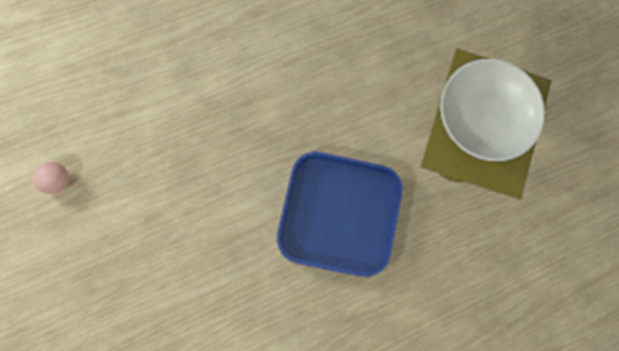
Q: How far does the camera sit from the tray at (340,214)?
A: 1.097 metres.
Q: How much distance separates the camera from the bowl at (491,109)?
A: 0.928 metres.
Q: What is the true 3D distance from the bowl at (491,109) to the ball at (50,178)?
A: 0.679 metres.
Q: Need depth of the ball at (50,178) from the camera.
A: 1.061 metres.
